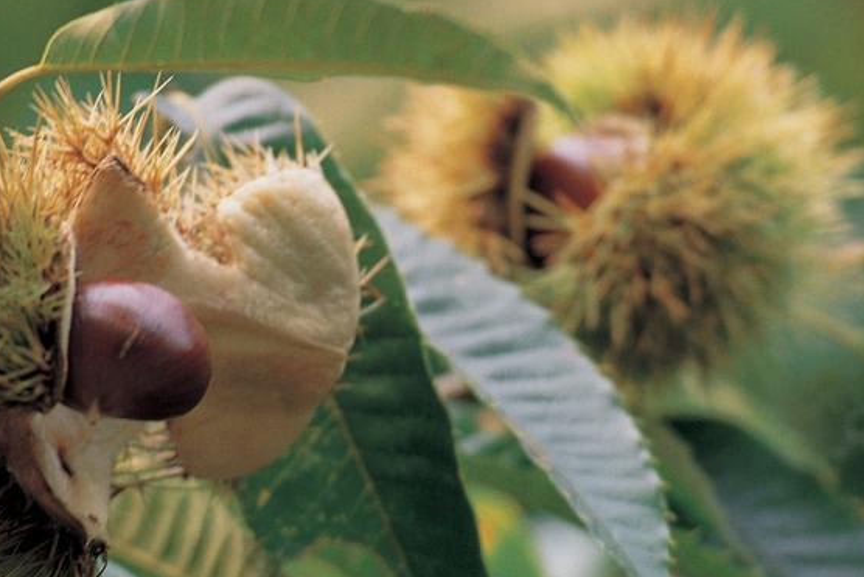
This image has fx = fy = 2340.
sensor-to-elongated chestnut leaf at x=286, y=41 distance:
41.3 cm
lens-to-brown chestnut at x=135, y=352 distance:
39.0 cm
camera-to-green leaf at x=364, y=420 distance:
45.7 cm
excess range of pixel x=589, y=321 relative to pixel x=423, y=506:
14.9 cm
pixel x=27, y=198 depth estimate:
39.9 cm
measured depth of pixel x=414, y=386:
45.4 cm
